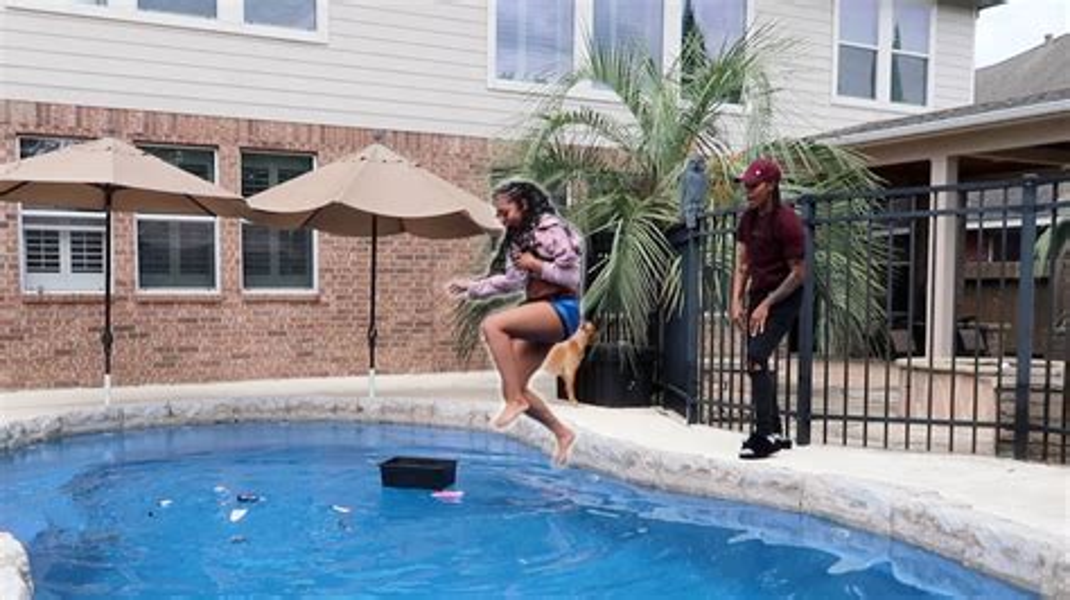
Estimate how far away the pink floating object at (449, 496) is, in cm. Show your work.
Edge pixels: (431, 495), (463, 496)
True span ≈ 20.8 cm
Span in pixels = √((463 − 431)² + (496 − 495)²) = 32 px
Focal length ≈ 940 px
Distance = focal length × true span / span in pixels = 940 × 20.8 / 32 = 611.0 cm
